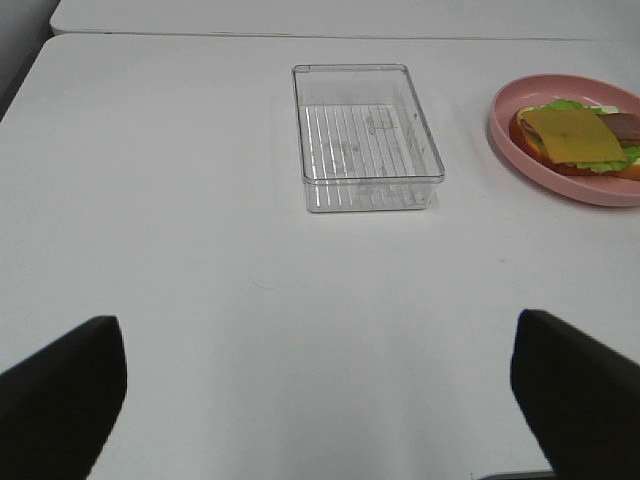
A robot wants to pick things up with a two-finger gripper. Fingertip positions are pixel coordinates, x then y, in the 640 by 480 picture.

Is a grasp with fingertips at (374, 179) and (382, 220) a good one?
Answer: Yes

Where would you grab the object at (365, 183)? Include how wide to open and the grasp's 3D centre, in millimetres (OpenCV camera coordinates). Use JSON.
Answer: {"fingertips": [[392, 123], [430, 121]], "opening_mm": 43, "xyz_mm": [103, -105, 546]}

